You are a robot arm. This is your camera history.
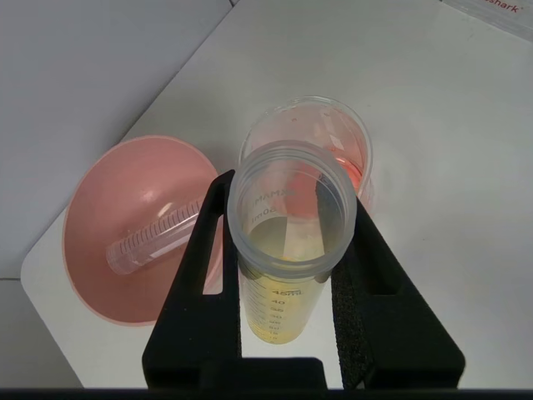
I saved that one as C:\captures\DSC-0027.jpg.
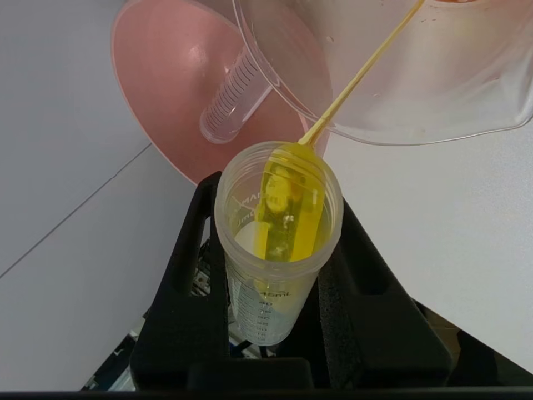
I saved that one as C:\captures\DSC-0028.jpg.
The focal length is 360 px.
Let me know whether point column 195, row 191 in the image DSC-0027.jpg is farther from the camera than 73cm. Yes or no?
no
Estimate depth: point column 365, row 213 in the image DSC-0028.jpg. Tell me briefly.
Around 32.1cm.
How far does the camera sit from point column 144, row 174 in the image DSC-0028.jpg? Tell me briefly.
Estimated at 44.8cm.
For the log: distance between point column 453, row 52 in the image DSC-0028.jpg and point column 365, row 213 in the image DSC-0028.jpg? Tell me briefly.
~16.0cm
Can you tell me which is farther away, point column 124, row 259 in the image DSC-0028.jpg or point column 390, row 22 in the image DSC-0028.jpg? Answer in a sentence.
Point column 124, row 259 in the image DSC-0028.jpg is deeper.
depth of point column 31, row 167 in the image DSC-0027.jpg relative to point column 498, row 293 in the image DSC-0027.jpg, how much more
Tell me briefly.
Around 5.7cm deeper.
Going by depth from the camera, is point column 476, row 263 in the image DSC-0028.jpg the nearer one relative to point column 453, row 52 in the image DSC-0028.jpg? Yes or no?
no
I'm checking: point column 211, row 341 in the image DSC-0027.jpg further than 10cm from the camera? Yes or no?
no
